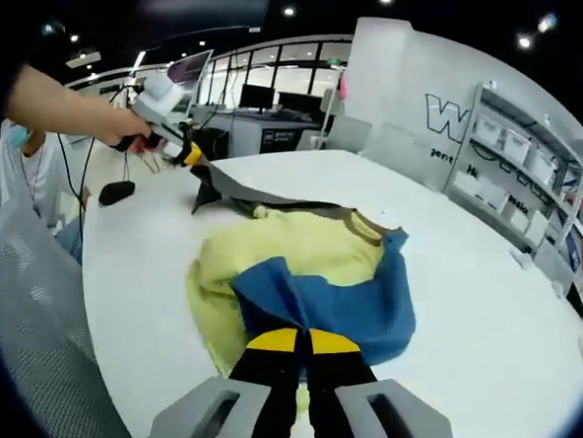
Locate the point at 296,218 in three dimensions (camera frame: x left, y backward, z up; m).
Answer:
(-0.009, -0.345, 0.001)

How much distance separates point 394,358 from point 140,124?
462mm

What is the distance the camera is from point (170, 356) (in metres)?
0.14

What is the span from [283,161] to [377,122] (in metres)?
2.00

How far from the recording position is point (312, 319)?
0.590ft

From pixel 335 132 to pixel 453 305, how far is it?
251.0 cm

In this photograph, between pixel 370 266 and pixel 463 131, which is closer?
pixel 370 266

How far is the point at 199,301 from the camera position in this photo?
202 millimetres

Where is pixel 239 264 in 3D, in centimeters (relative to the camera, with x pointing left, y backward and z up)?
(5.3, -20.4, -4.6)

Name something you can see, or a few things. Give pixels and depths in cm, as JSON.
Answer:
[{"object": "blue sleeve", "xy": [320, 302], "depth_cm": 19.1}]

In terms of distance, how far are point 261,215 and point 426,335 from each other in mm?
313

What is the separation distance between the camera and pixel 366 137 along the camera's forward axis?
2.16m

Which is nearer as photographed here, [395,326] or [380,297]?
[395,326]

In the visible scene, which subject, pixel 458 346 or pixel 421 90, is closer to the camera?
pixel 458 346

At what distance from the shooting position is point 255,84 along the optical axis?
4.11m

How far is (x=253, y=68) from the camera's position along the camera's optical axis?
4.03 meters

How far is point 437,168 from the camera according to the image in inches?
79.64

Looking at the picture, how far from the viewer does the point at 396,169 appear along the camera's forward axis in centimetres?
136.2
